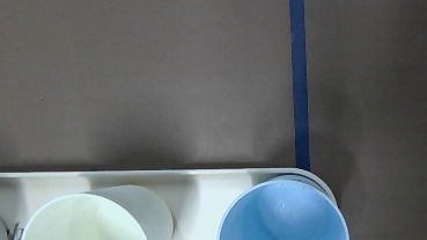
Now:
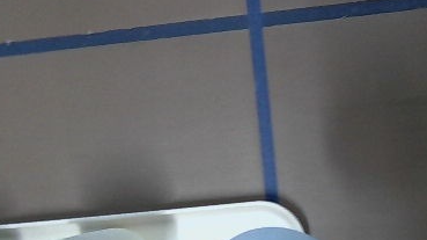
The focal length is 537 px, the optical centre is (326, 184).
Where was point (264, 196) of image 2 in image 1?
[294, 161]
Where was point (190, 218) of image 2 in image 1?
[213, 181]
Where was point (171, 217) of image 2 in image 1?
[193, 178]
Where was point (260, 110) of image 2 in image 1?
[296, 66]
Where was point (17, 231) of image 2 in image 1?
[19, 181]
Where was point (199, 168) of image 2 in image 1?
[225, 124]
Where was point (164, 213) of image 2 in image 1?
[186, 173]
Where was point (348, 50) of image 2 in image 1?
[395, 7]
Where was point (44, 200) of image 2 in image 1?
[51, 149]
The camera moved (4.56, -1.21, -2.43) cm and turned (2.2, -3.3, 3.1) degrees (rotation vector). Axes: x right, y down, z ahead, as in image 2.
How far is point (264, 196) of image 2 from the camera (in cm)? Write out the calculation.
In image 1: (294, 161)
Lens distortion: small
Corrected for the turn = (294, 161) rotated by (-2.2, 3.3, -3.1) degrees = (324, 183)
Disparity in x = 324 - 264 = 60 px
Pixels from centre = 324 - 326 = -2 px
Depth = (focal length × move right - pixels from centre × move ahead) / disparity = (537 × 4.56 - (-2) × (-2.43)) / 60 = (2448.72 - 4.86) / 60 = 2443.86 / 60 = 40.7 cm
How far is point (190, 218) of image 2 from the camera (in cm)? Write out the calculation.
In image 1: (213, 181)
Lens distortion: small
Corrected for the turn = (213, 181) rotated by (-2.2, 3.3, -3.1) degrees = (245, 207)
Disparity in x = 245 - 190 = 55 px
Pixels from centre = 245 - 326 = -81 px
Depth = (focal length × move right - pixels from centre × move ahead) / disparity = (537 × 4.56 - (-81) × (-2.43)) / 55 = (2448.72 - 196.83) / 55 = 2251.89 / 55 = 40.9 cm
